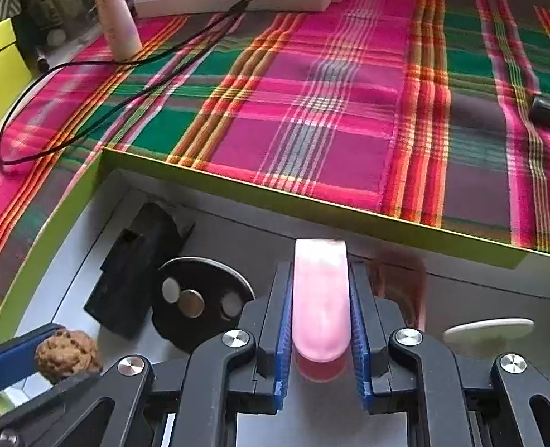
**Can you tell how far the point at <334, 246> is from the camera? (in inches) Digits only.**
4.6

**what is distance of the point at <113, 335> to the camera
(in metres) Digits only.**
0.147

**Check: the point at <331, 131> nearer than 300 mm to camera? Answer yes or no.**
Yes

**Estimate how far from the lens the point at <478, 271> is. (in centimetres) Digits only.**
11.5

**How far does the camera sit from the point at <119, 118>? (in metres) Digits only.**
0.239

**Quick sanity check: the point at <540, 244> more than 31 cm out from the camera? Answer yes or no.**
No

